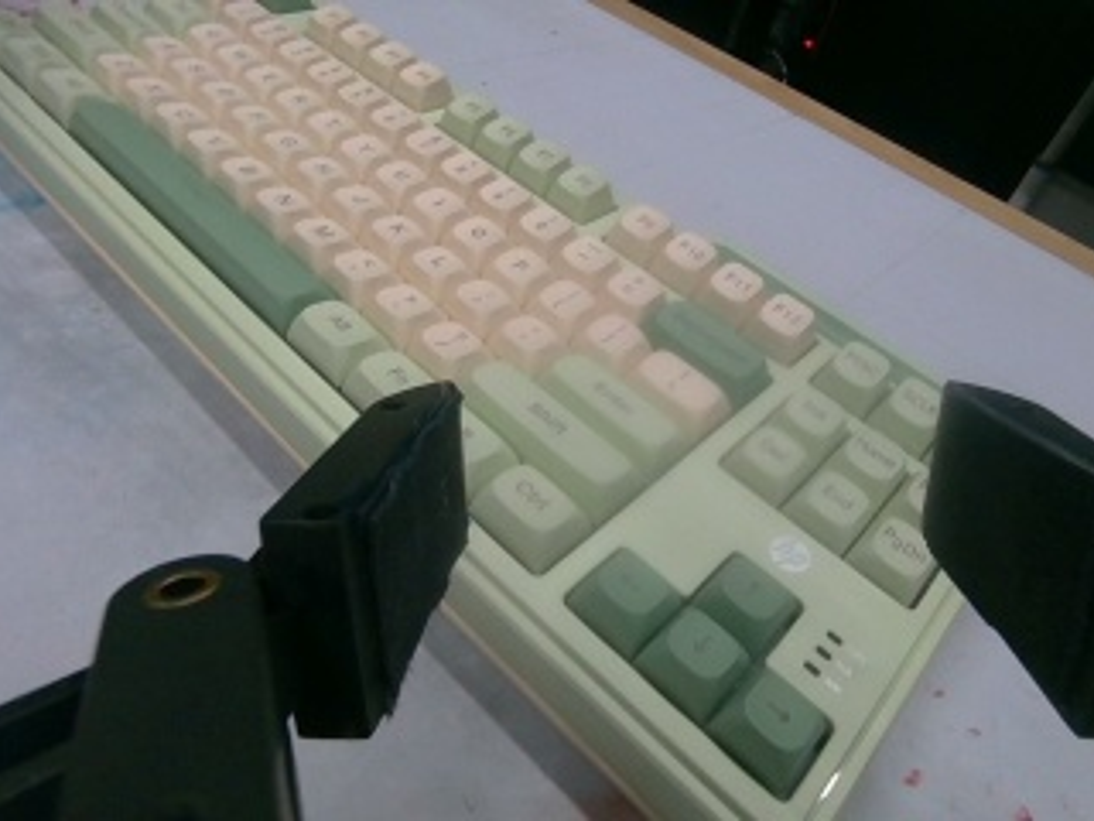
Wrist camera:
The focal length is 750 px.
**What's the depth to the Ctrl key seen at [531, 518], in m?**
roughly 0.160 m

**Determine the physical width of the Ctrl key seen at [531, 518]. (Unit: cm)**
roughly 2.3 cm

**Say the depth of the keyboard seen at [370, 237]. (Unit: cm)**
roughly 21.7 cm

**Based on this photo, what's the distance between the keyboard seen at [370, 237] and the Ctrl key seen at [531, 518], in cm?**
roughly 10.8 cm

